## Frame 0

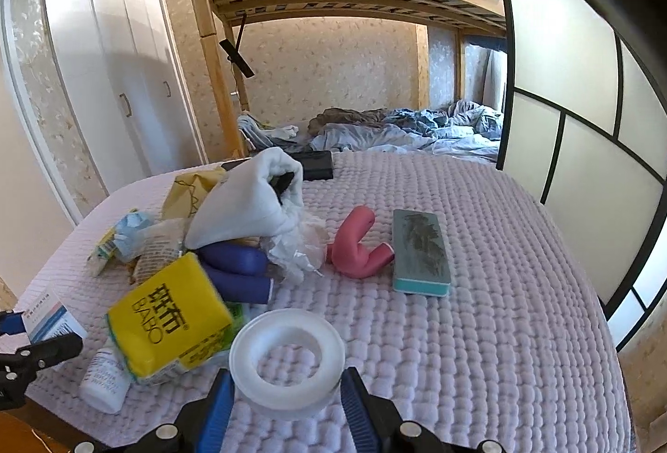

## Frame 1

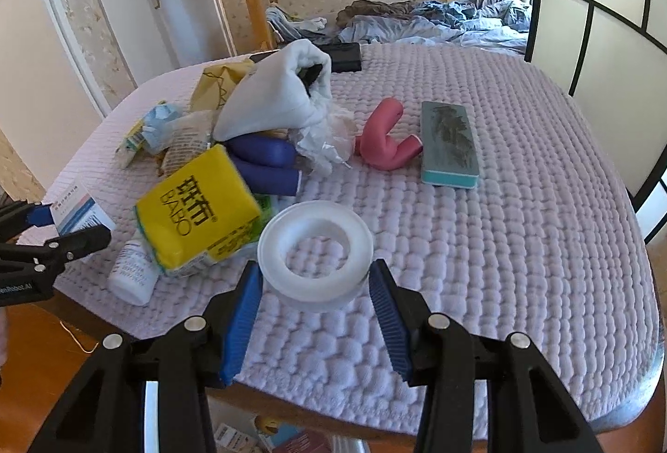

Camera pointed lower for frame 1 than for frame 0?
Yes.
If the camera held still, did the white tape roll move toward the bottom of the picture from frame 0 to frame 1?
No.
